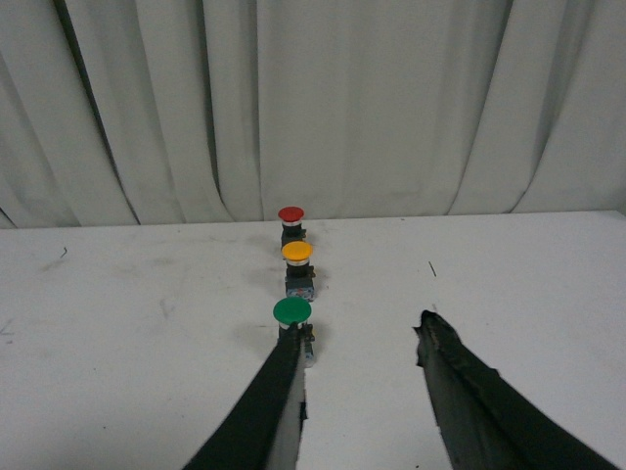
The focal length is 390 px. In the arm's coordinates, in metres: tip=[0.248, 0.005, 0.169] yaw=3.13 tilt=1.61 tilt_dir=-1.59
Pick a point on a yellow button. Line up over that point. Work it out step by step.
Yellow button: pixel (298, 265)
Going straight down, the gripper lands: below the picture
Offset right in the picture ≈ -0.031 m
Offset up in the picture ≈ 0.330 m
Picture right, in the arm's axes = (cos(yaw), sin(yaw)) = (cos(3.13), sin(3.13)) = (-1.000, 0.012)
Picture up, in the arm's axes = (-sin(yaw), cos(yaw)) = (-0.012, -1.000)
Move = offset right × picture right + offset up × picture up = -0.031 × (-1.000, 0.012) + 0.330 × (-0.012, -1.000) = (0.027, -0.330) m
Goal = tip + move = (0.248, 0.005) + (0.027, -0.330) = (0.275, -0.325) m
Length of the move = √(0.027² + (-0.330)²) = 0.331 m
Already lined up (within 0.02 m)? 0.331 ≥ 0.02, so no
